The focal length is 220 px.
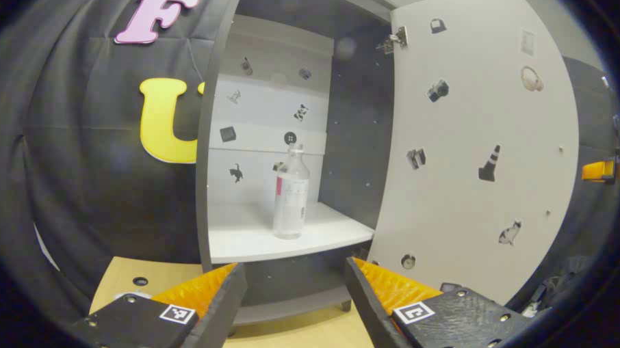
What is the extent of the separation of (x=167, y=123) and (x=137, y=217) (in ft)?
1.25

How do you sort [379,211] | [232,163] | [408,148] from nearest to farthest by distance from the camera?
1. [408,148]
2. [379,211]
3. [232,163]

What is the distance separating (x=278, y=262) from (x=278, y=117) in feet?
1.64

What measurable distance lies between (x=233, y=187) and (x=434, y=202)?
19.15 inches

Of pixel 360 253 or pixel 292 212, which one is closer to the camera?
pixel 292 212

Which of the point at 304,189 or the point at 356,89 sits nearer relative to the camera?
the point at 304,189

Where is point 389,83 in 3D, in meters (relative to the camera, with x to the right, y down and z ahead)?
(0.184, -0.228, 0.436)

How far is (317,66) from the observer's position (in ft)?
2.06

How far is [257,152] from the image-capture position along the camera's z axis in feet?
1.92

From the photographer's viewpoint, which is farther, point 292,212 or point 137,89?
point 137,89

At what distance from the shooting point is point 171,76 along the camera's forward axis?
1.838 feet

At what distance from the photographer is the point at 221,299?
0.320 feet

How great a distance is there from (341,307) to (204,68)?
102.1 centimetres

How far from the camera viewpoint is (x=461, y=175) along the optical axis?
0.30 metres

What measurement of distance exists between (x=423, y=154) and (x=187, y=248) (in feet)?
2.65

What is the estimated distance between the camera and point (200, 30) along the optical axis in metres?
0.58

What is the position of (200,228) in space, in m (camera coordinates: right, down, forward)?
(-0.154, 0.092, 0.277)

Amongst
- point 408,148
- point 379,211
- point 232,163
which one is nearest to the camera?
point 408,148

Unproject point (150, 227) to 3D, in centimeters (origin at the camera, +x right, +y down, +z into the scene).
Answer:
(-54.3, 22.5, 59.3)

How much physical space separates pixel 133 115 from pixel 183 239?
51.8cm

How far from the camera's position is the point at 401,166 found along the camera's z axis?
16.39 inches

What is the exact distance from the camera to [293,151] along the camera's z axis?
0.40m

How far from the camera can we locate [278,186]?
402 mm
